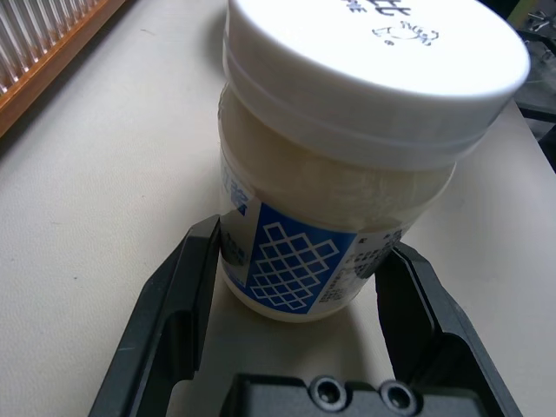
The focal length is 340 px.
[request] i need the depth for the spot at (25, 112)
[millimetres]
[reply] From the lens, the spot at (25, 112) is about 165 mm away.
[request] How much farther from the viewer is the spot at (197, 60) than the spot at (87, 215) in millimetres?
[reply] The depth of the spot at (197, 60) exceeds that of the spot at (87, 215) by 86 mm.
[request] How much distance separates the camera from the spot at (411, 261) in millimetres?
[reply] The distance from the camera to the spot at (411, 261) comes out to 87 mm.
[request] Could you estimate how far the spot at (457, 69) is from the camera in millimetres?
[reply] Judging by eye, the spot at (457, 69) is 56 mm from the camera.
